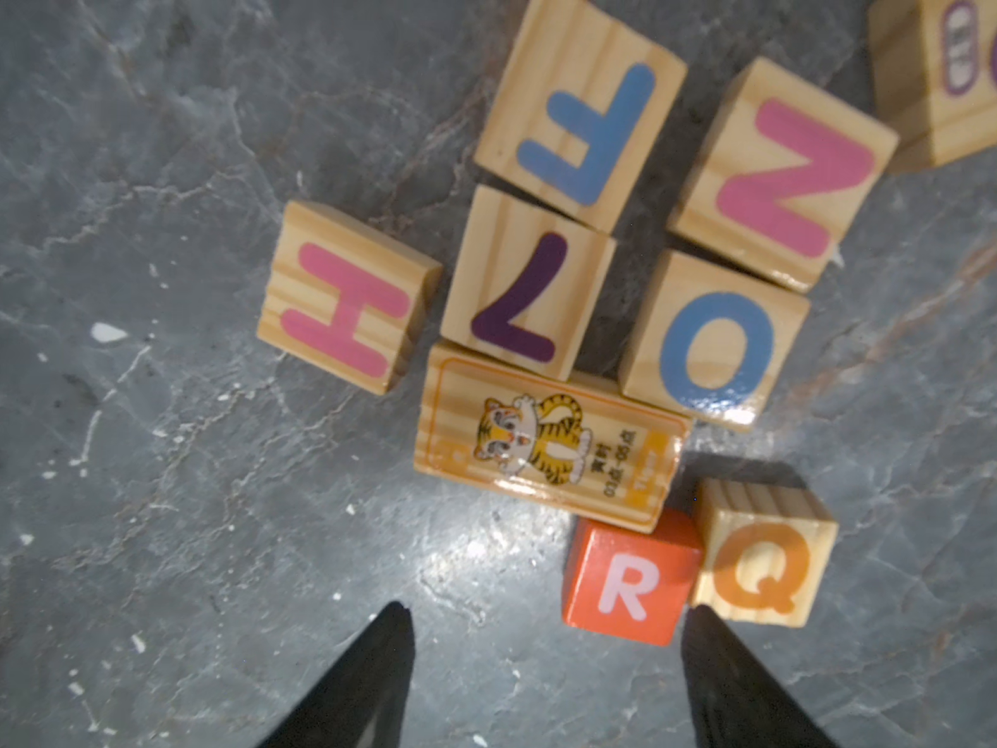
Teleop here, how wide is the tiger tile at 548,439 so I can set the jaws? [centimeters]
To grasp the tiger tile at 548,439, the gripper must open about 2.8 cm.
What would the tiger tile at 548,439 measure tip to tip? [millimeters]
The object referred to as the tiger tile at 548,439 is roughly 59 mm long.
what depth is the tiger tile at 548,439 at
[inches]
The z-distance from the camera to the tiger tile at 548,439 is 3.8 in.
